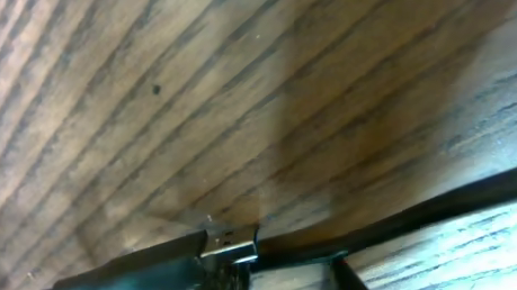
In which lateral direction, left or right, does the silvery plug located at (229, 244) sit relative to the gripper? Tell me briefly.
left
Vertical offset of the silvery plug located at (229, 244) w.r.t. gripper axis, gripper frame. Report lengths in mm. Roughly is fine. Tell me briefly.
Roughly 7 mm up.
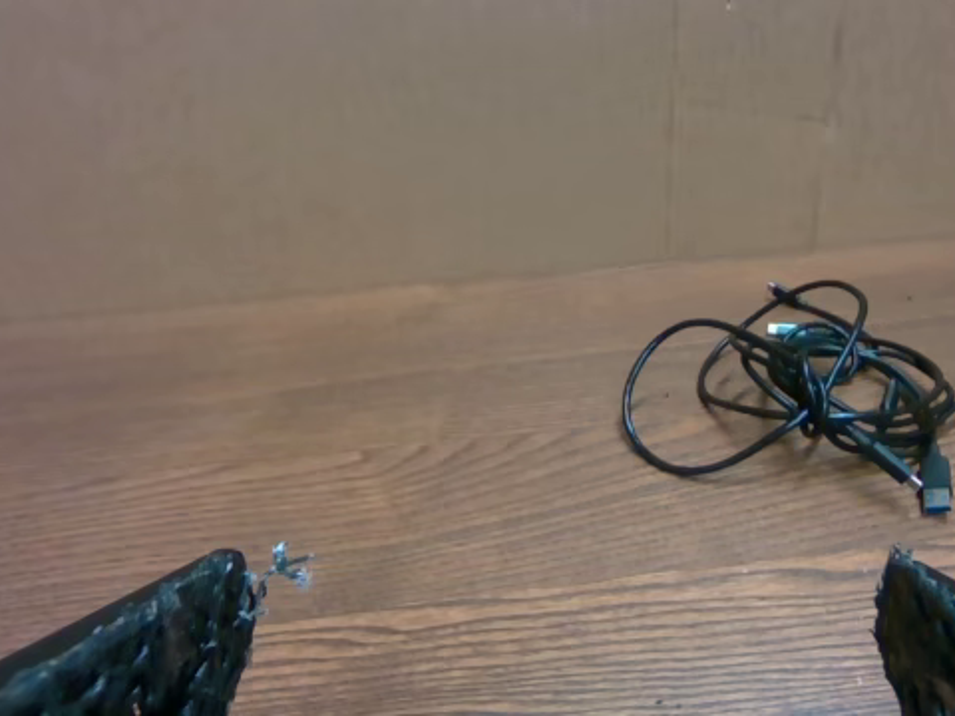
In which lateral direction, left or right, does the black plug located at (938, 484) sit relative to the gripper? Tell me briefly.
right
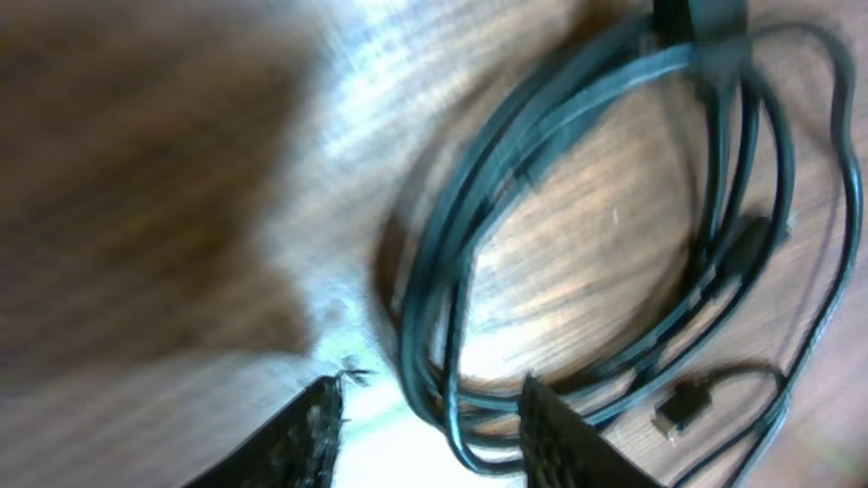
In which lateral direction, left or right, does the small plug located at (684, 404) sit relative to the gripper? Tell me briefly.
right
